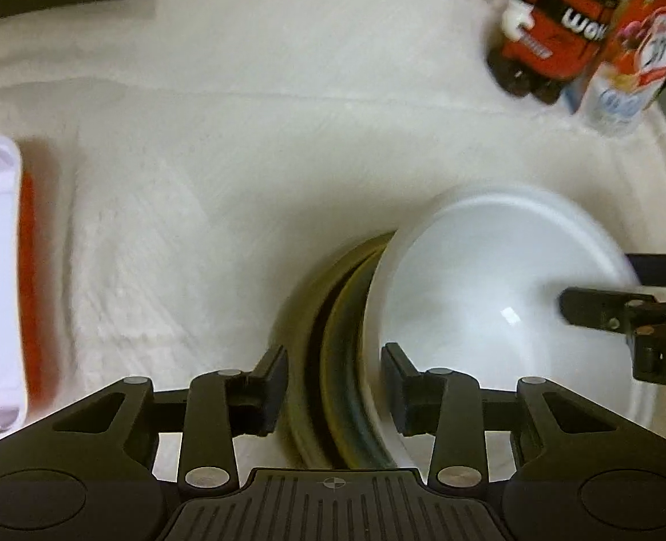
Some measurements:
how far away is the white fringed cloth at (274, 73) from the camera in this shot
Approximately 32.7 centimetres.
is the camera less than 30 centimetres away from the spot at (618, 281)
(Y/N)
Y.
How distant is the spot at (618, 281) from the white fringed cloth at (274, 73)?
Approximately 29.4 centimetres.
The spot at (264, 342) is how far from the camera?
Approximately 25.8 centimetres.
